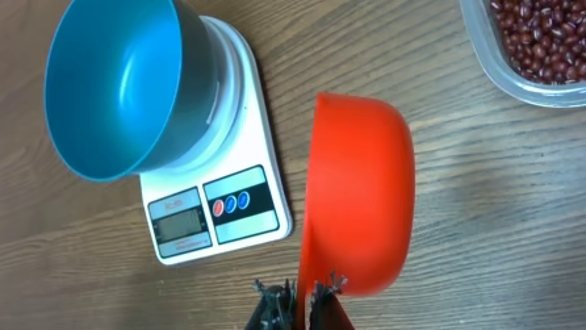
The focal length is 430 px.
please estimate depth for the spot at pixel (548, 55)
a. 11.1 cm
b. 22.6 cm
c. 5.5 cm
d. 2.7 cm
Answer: b. 22.6 cm
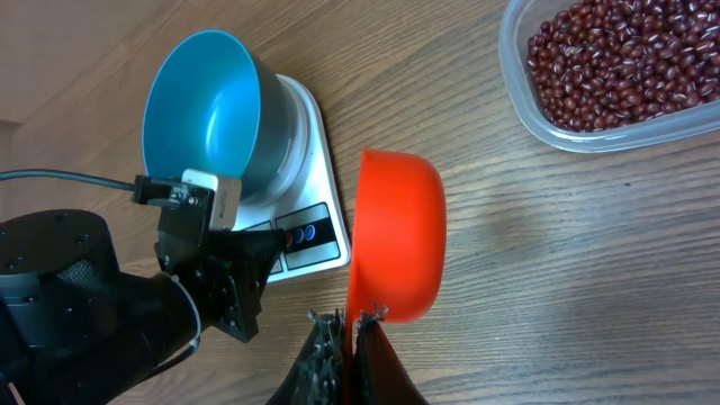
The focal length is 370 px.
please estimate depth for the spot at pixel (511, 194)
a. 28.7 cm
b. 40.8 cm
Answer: a. 28.7 cm
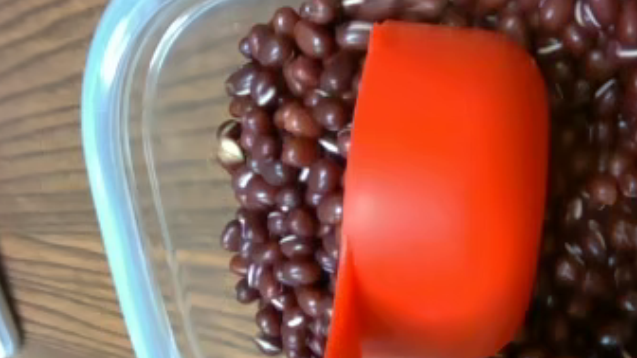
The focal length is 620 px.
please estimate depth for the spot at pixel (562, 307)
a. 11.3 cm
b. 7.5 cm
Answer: a. 11.3 cm
